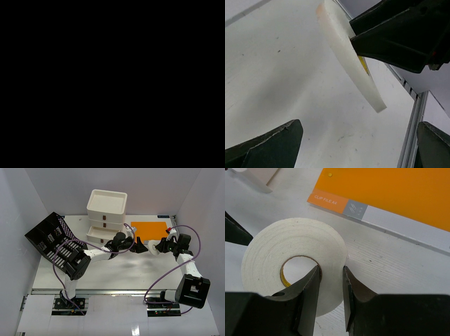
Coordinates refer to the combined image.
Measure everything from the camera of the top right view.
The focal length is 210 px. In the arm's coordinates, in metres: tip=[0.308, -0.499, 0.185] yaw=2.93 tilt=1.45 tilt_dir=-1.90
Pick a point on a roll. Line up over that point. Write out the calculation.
Roll: pixel (351, 59)
Where the gripper would land: (265, 162)
Gap right in the picture ≈ -0.020 m (as if seen from straight overhead; perspective puts the point's pixel right of the landing spot)
Gap up in the picture ≈ 0.040 m
Picture right, in the arm's axes = (cos(yaw), sin(yaw)) = (cos(2.93), sin(2.93)) = (-0.978, 0.210)
Picture up, in the arm's axes = (-sin(yaw), cos(yaw)) = (-0.210, -0.978)
Move = gap right × picture right + gap up × picture up = -0.020 × (-0.978, 0.210) + 0.040 × (-0.210, -0.978) = (0.011, -0.043) m
Target = tip + move = (0.308, -0.499) + (0.011, -0.043) = (0.319, -0.542) m
Distance to move = √(0.011² + (-0.043)²) = 0.044 m
Lined up before the move (within 0.02 m)? 0.044 ≥ 0.02, so no
